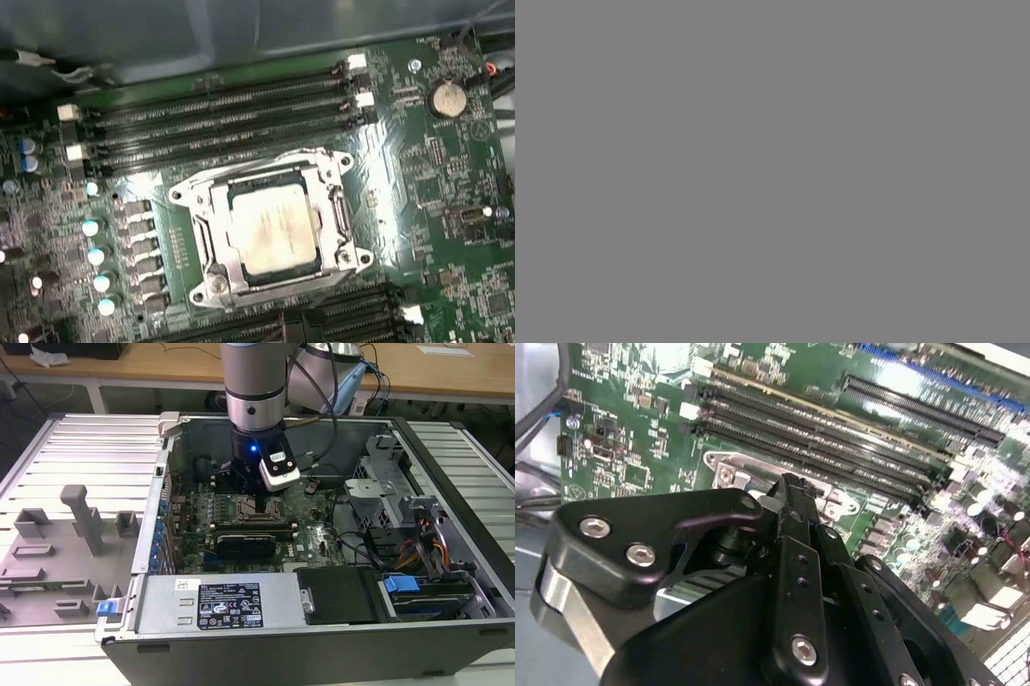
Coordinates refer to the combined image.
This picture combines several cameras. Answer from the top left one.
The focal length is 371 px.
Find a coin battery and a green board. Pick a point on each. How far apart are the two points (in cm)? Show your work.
Coin battery: at (445, 99), depth ≈ 20.8 cm
Green board: at (431, 189), depth ≈ 21.3 cm
Gap in the image plane ≈ 5.2 cm
Depth gap = 21.3 - 20.8 = 0.5 cm
Straight-line distance = sqrt(gap in the image plane^2 + depth gap^2) = sqrt(5.2^2 + 0.5^2) = 5.2 cm
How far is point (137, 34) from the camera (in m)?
0.155
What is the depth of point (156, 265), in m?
0.192
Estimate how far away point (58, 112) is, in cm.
17.6
